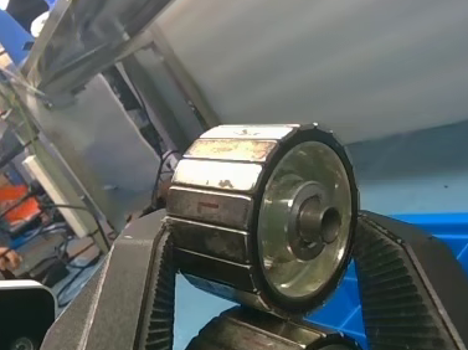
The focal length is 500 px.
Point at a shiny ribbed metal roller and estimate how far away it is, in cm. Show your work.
Position in the image: (261, 201)
Edges: (262, 125), (262, 309)
Apparent size = 309 - 125 = 184 px
Real size ≈ 3.4 cm
Distance from the camera = focal length × real size / apparent size = 500 × 3.4 / 184 = 9.2 cm
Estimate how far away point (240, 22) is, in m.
0.938
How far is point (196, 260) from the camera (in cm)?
9.2
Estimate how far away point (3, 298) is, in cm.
16.6
